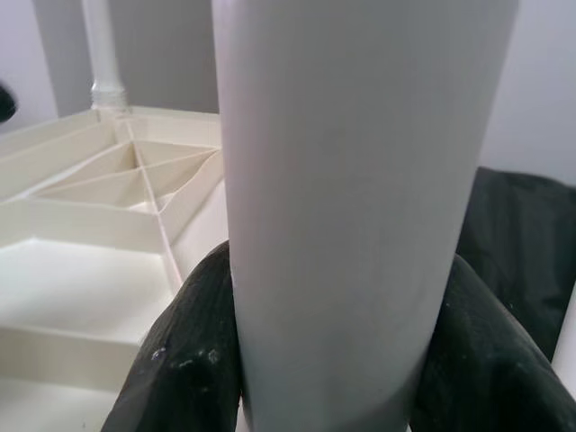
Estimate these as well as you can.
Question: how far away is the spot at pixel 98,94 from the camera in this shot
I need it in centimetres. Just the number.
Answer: 51.0

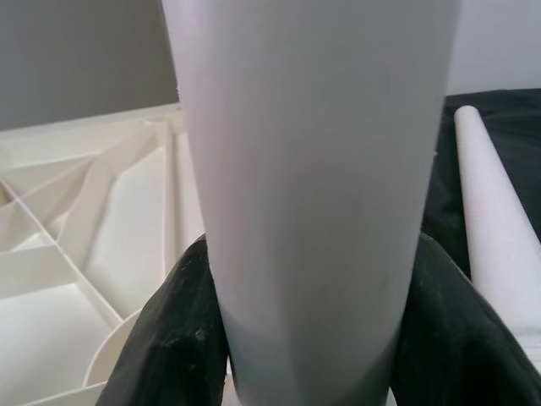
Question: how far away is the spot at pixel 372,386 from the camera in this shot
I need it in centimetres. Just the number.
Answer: 6.3

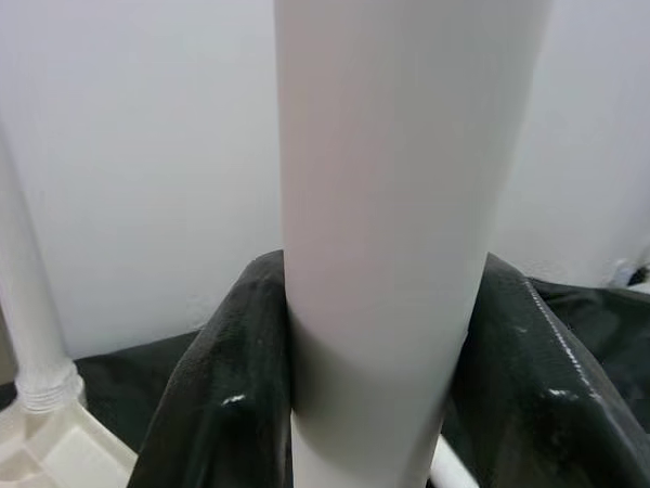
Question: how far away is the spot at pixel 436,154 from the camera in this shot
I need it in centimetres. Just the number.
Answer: 5.5

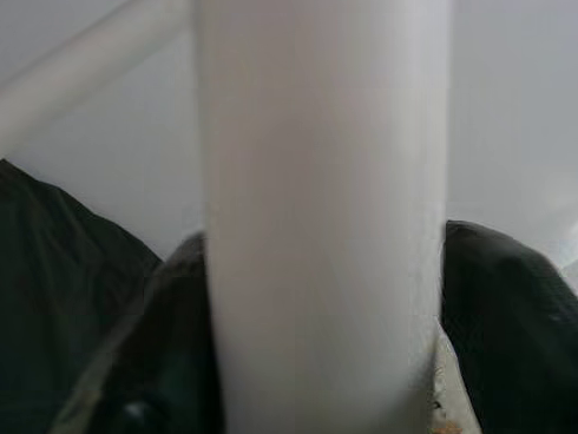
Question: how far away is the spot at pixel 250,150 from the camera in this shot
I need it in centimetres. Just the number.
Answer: 6.1

